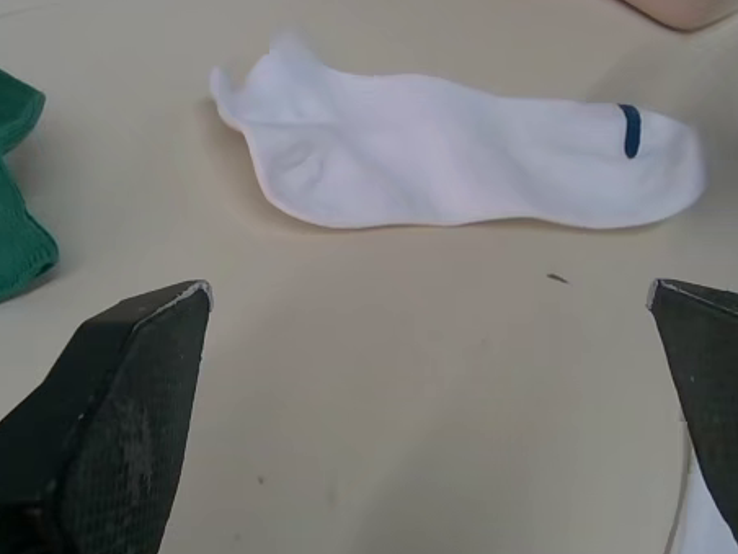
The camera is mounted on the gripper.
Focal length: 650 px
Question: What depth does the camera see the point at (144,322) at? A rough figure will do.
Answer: approximately 8 cm

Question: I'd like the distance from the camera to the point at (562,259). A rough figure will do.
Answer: approximately 24 cm

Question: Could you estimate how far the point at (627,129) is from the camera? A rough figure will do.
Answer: approximately 30 cm

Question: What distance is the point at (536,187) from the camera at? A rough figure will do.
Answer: approximately 26 cm

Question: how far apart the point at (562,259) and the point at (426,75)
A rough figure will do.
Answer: approximately 11 cm

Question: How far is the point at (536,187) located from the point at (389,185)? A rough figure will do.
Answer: approximately 6 cm

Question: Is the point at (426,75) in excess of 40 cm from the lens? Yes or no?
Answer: no

